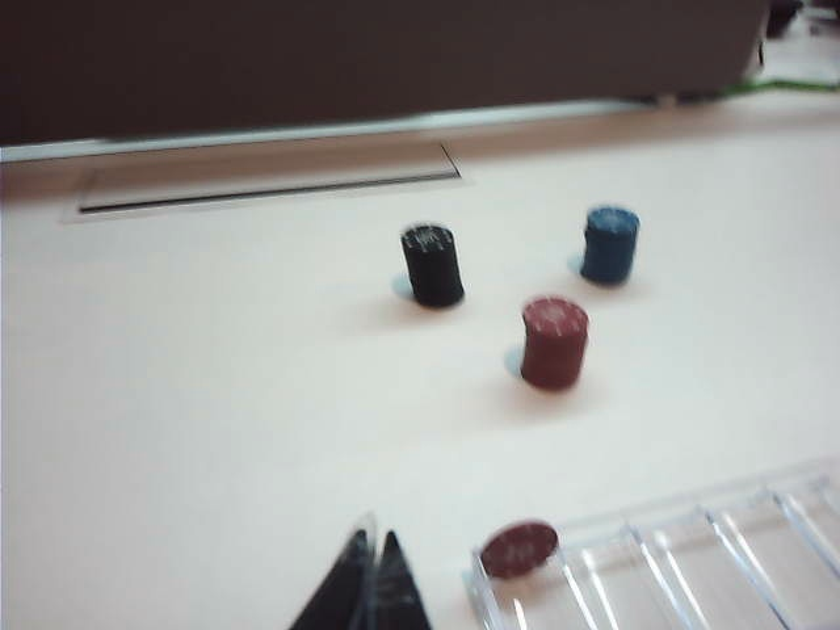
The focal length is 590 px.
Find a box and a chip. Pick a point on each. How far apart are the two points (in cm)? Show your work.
Box: pixel (735, 546), depth ≈ 30.2 cm
Chip: pixel (519, 549), depth ≈ 27.4 cm
Offset in the image plane ≈ 11.4 cm
Depth offset = 30.2 - 27.4 = 2.8 cm
Straight-line distance = sqrt(offset in the image plane^2 + depth offset^2) = sqrt(11.4^2 + 2.8^2) = 11.7 cm
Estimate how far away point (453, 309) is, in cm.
45.5
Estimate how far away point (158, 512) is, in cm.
31.9
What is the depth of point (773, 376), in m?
0.40
